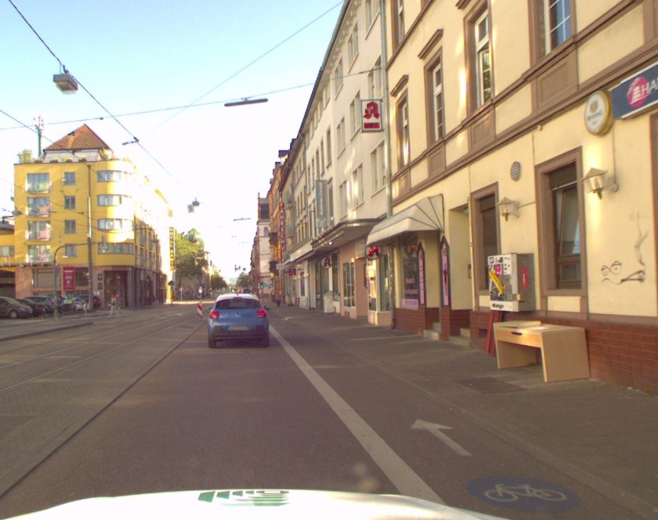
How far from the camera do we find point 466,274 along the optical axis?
14.6m

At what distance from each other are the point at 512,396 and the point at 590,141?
3.92 metres

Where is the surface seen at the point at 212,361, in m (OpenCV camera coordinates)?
(-2.64, 2.22, 12.11)

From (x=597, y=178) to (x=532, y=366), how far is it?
330 cm

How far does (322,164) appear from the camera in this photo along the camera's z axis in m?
35.0

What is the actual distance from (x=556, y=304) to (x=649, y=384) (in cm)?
236

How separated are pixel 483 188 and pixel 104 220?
56.3 m

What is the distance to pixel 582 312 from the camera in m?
9.23

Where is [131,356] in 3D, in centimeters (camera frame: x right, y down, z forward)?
(-474, 227, 1261)

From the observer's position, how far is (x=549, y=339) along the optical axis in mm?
8894

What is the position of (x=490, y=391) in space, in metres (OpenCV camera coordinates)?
(2.17, 1.83, 8.26)

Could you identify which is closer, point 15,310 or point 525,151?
point 525,151

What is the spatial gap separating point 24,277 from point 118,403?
6052 cm

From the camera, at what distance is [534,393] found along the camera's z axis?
8.01 meters

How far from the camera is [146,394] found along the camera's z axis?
8059mm

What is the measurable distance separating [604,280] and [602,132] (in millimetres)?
2060

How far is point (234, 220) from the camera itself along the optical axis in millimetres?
52111

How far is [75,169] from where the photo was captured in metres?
60.5

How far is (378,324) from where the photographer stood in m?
21.9

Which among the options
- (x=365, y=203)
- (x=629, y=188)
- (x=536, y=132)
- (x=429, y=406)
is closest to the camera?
(x=429, y=406)

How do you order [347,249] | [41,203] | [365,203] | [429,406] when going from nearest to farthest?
[429,406] → [365,203] → [347,249] → [41,203]

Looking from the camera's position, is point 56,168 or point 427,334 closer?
point 427,334
